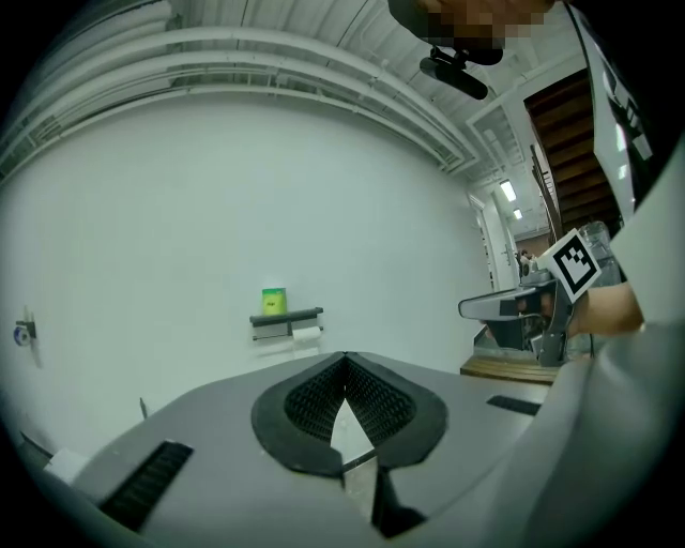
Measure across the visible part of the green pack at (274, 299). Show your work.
True size ≈ 10.6 cm
Edges: (274, 288), (274, 315)
Size in the image = 315 − 288 = 27 px
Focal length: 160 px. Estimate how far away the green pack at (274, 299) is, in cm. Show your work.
Distance = focal length × true size ÷ size in the image = 160 × 10.6 ÷ 27 = 62.8 cm
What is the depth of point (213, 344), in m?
0.537
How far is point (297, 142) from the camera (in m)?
0.871
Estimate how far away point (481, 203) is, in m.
2.515
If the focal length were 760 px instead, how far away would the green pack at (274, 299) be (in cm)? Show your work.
Distance = focal length × true size ÷ size in the image = 760 × 10.6 ÷ 27 = 298.4 cm
